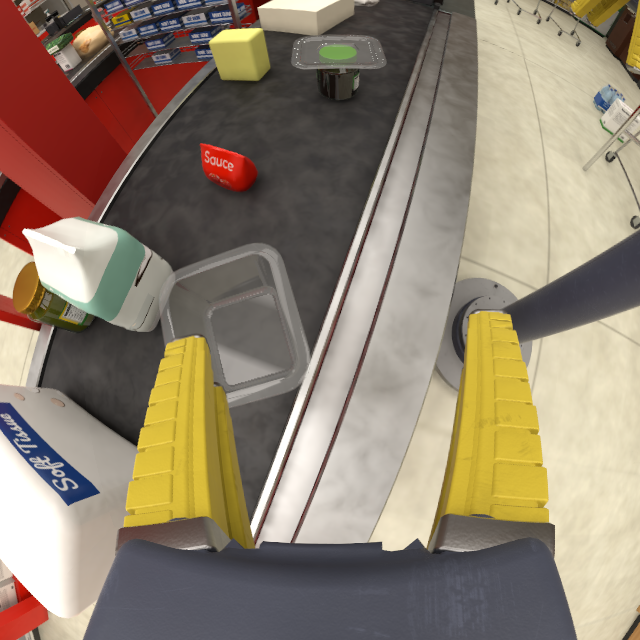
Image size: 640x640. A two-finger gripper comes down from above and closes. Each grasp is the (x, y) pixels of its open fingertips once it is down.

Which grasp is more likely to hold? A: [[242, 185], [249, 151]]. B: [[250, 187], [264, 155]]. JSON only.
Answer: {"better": "A", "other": "slips"}

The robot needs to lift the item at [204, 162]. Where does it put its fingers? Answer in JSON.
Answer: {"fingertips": [[199, 176], [221, 146]]}

